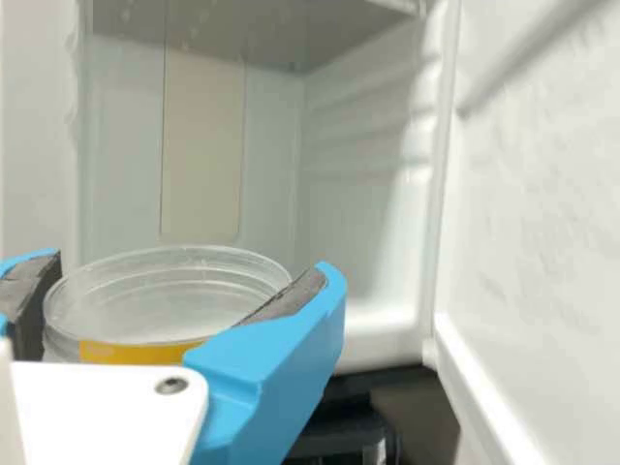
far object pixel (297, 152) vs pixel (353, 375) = Pixel (297, 152)
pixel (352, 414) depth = 13.6 in
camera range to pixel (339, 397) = 13.4 in
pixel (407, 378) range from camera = 14.3 in
